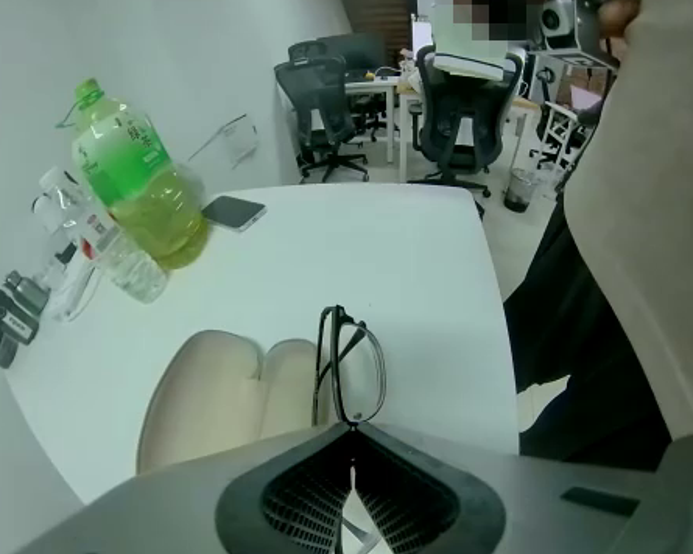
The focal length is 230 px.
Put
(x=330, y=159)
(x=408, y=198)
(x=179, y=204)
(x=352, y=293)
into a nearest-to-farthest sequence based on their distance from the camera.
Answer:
(x=352, y=293) < (x=179, y=204) < (x=408, y=198) < (x=330, y=159)

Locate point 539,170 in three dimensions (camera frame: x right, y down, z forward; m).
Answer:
(2.051, -1.221, 2.050)

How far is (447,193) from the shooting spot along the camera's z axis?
39.0cm

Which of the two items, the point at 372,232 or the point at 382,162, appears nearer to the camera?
the point at 372,232

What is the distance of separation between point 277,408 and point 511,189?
2.068m

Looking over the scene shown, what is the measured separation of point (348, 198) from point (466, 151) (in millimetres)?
1238

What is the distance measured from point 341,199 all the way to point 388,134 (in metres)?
2.228

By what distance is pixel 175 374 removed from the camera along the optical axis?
6.74 inches

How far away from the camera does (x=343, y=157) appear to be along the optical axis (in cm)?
220.9

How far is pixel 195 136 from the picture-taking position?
905 millimetres

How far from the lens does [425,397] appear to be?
18.5 centimetres

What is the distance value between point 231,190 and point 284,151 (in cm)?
71.4

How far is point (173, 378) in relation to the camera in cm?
16.9

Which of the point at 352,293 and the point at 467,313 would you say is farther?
the point at 352,293

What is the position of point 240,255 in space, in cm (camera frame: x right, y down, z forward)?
(-16.2, -3.5, 34.7)

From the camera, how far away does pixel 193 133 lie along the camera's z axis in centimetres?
89.4

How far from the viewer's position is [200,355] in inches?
7.61

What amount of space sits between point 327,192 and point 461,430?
0.416m

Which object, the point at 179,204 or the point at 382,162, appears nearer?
the point at 179,204

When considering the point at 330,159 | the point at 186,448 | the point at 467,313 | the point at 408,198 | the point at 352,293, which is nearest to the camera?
the point at 186,448

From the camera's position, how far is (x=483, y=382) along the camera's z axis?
0.607 ft

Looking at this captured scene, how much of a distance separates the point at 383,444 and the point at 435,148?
156.6 cm

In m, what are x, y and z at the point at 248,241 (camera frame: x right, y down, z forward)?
(-0.158, -0.059, 0.367)
